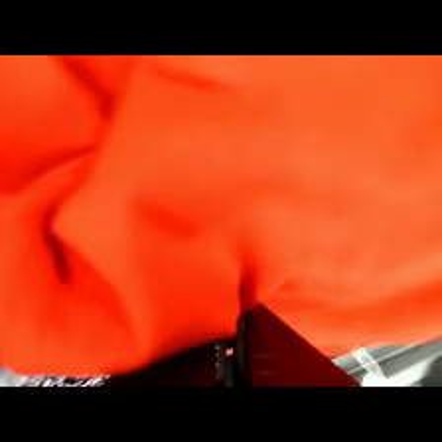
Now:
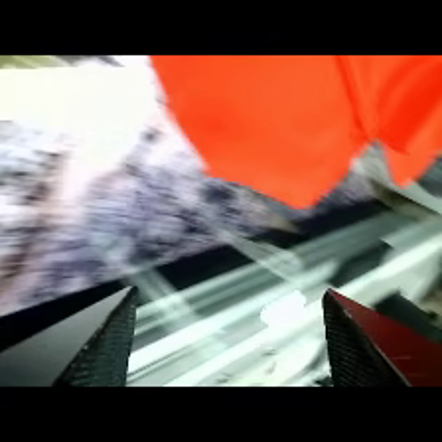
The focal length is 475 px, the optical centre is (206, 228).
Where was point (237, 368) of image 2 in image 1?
out of view
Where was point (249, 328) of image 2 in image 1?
out of view
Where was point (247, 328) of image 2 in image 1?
out of view
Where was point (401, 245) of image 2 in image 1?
out of view
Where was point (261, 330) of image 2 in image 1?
out of view
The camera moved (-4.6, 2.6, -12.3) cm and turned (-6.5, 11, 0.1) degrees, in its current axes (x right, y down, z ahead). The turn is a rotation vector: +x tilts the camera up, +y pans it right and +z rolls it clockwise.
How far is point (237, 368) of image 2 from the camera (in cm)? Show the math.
Same point in image 1: out of view, so can't triangulate
Estimated depth ≈ 49.1 cm
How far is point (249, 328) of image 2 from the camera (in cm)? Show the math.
Same point in image 1: out of view, so can't triangulate
Estimated depth ≈ 48.6 cm
